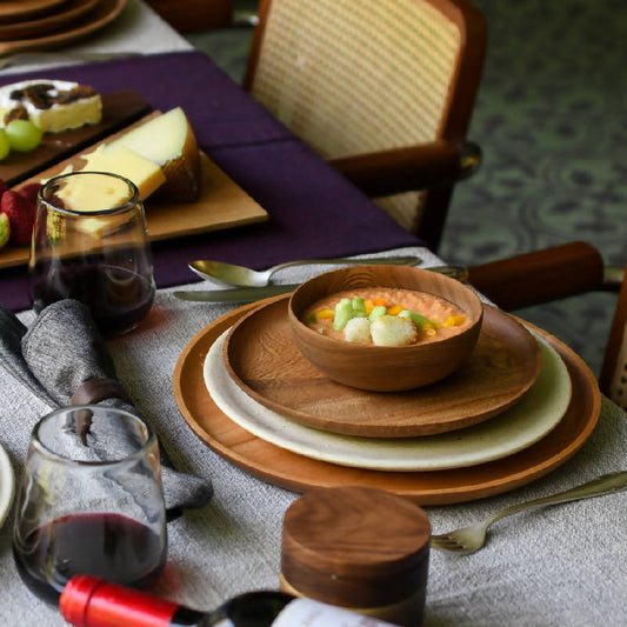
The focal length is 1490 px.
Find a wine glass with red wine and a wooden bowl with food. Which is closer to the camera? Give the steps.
Wine glass with red wine: at (91, 501), depth: about 89.3 cm
Wooden bowl with food: at (385, 325), depth: about 106.5 cm
Compare the depths: 89.3 < 106.5
Answer: wine glass with red wine
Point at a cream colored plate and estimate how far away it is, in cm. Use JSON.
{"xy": [401, 449], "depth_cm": 104.2}
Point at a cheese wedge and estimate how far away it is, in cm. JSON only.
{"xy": [167, 154], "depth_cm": 144.8}
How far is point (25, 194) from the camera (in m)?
1.34
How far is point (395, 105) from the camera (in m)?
1.95
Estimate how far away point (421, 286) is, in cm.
117.0
